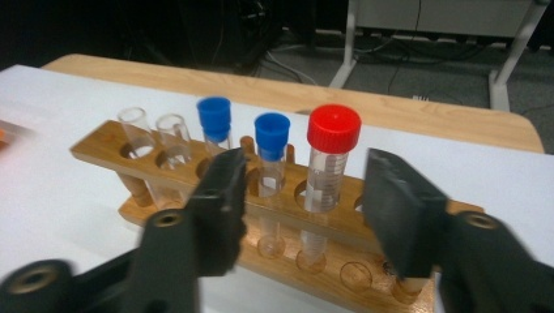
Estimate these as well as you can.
Tallying items from right to left across the image, does the blue-capped tube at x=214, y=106 get tallied before the red cap at x=335, y=120?
[a] no
[b] yes
a
Is a rightward move in the image the correct choice for getting from the red cap at x=335, y=120 to the blue-capped tube?
[a] no
[b] yes
a
